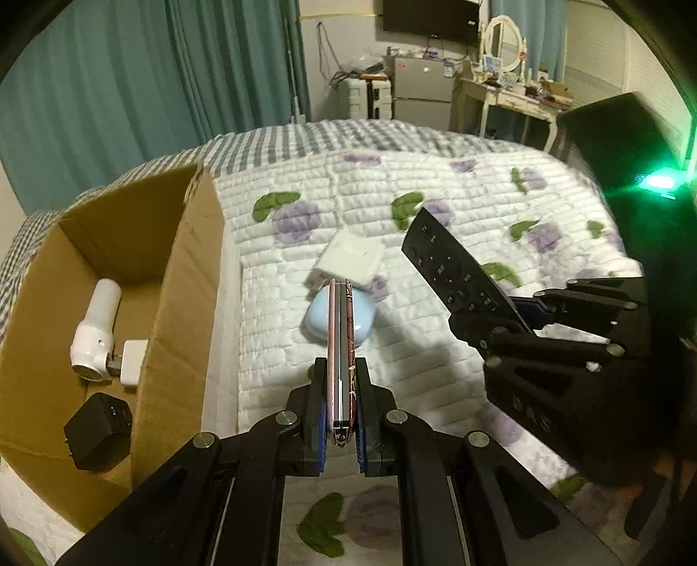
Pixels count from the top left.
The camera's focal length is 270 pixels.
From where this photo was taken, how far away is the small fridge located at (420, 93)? About 49.6 inches.
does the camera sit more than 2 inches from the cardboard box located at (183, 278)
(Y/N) Y.
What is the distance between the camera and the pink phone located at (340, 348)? About 4.0 inches.
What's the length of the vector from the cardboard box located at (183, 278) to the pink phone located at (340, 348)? About 3.1 inches.
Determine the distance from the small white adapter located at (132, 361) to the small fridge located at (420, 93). About 73.0 inches.
